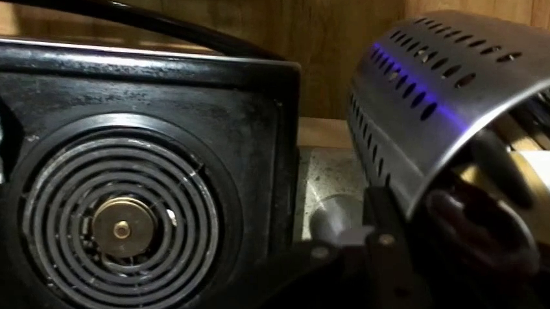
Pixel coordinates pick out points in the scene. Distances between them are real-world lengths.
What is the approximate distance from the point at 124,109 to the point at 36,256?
17.7 centimetres

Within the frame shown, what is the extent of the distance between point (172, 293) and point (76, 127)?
0.195 metres

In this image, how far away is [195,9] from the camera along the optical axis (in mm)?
1359

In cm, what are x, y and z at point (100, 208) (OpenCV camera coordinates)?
(-17.4, 5.4, 48.8)

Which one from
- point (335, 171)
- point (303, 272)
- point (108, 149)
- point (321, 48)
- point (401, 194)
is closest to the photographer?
point (303, 272)

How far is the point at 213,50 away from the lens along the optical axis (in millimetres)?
537

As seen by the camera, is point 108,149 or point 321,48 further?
point 321,48

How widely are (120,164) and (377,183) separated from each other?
0.361 meters

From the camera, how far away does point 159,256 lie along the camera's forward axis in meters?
0.493

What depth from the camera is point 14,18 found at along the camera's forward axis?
1.356 m

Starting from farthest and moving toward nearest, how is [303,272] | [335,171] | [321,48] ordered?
[321,48]
[335,171]
[303,272]

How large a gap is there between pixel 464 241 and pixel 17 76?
471 mm

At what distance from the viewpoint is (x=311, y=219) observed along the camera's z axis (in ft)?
1.753

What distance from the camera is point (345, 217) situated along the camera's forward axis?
501 mm

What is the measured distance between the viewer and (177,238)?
48.9 centimetres

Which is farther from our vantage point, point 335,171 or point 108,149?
point 335,171

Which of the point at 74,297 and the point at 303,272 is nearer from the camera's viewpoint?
the point at 303,272

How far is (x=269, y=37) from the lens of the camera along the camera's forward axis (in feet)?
4.530

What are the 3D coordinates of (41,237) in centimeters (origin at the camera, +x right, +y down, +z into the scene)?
(-23.4, 8.4, 49.1)

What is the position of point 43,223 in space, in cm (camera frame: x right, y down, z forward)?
(-23.1, 6.9, 49.1)

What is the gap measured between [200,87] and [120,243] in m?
0.177

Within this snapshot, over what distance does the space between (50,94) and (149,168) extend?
0.117 metres

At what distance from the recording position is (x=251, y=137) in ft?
1.590
